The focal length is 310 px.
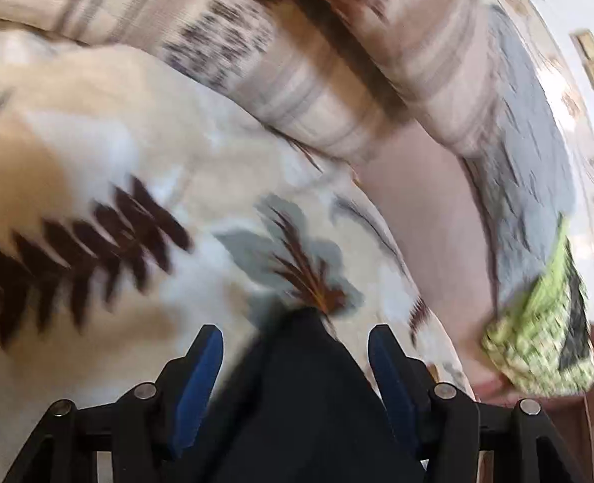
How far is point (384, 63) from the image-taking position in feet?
0.614

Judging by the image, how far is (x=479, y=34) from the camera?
191 millimetres

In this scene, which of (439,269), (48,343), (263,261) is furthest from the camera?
(439,269)

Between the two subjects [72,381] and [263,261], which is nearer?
[72,381]

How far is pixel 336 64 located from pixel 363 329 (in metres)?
0.246

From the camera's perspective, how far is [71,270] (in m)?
0.106

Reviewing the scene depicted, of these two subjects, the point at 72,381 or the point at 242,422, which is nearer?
the point at 72,381

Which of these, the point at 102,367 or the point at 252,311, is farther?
the point at 252,311

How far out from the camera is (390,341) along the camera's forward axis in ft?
0.321

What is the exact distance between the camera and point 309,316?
0.223 meters

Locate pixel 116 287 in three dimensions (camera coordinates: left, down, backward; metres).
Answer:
(0.083, 0.020, -0.123)

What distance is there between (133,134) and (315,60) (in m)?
0.163

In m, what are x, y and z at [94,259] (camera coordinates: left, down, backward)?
(0.092, 0.008, -0.118)

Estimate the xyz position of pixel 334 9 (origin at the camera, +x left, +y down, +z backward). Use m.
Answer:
(-0.024, -0.147, -0.154)

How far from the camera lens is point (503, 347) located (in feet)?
1.661

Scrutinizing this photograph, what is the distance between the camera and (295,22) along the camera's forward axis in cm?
18.3

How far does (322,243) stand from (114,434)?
9.65 inches

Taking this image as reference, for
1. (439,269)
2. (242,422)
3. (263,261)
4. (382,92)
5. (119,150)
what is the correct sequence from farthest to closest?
(439,269) → (382,92) → (263,261) → (242,422) → (119,150)

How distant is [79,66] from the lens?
9.2cm

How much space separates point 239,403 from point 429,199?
1.539 feet

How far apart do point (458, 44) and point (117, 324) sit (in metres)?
0.285

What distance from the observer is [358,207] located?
1.322 ft

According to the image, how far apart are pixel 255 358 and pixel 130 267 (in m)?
0.088
